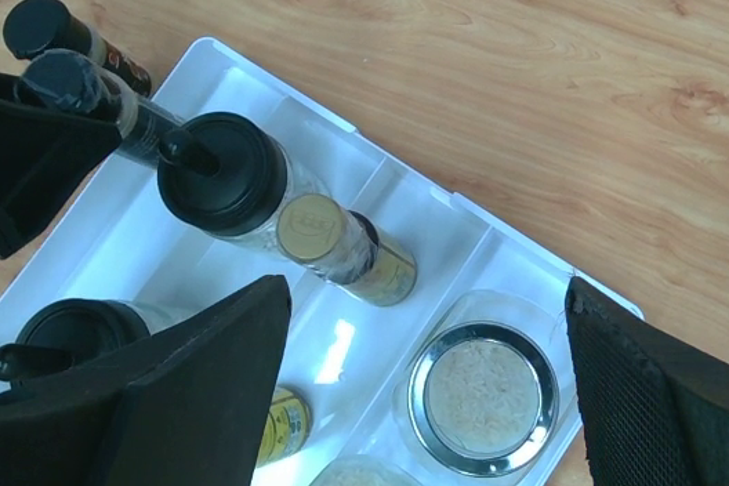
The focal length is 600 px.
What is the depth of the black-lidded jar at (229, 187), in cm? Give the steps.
Real size ≈ 5.8 cm
Opposite edges: (196, 226), (272, 139)
Apparent size = √((272 − 196)² + (226 − 139)²) = 116 px
Distance = focal length × real size / apparent size = 600 × 5.8 / 116 = 30.0 cm
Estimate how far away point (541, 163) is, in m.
0.40
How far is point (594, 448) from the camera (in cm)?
11.8
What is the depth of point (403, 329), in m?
0.38
